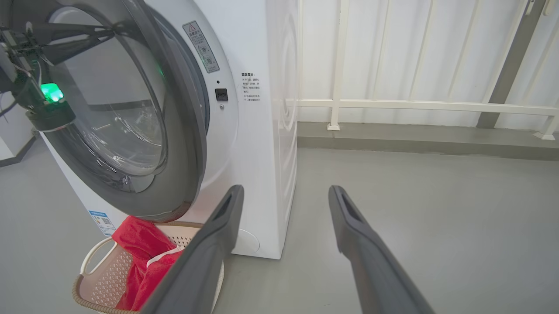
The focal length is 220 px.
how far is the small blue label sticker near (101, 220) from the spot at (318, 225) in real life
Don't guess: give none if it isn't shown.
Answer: about 65.7 centimeters
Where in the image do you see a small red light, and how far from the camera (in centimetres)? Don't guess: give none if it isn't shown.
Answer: none
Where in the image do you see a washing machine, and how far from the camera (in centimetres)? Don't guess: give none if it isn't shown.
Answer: (262, 152), 40.7 centimeters
